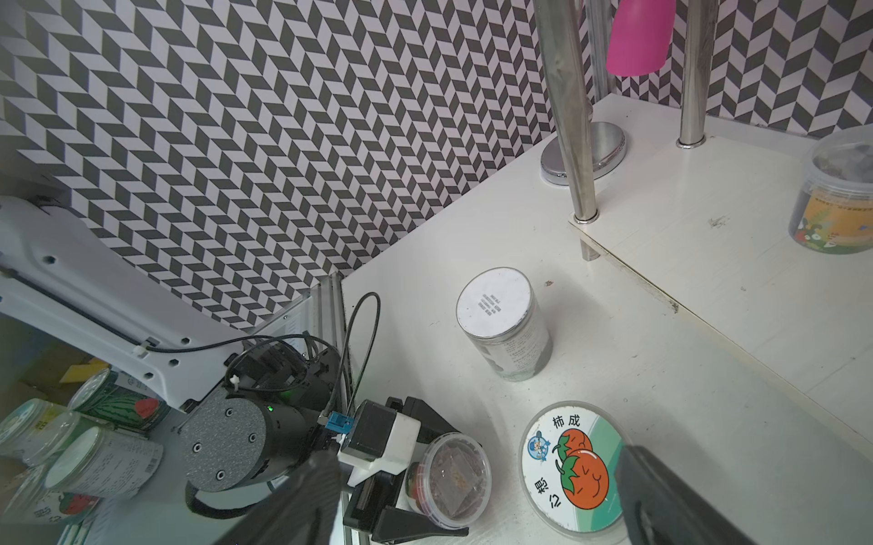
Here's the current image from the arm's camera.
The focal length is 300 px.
left or right to line up w/ the tin can at (498, 313)? Tell me briefly. -> To reach the tin can at (498, 313), the hand has to go right.
10 centimetres forward along the gripper axis — would that still leave it short of the tin can at (498, 313)? True or false? -> True
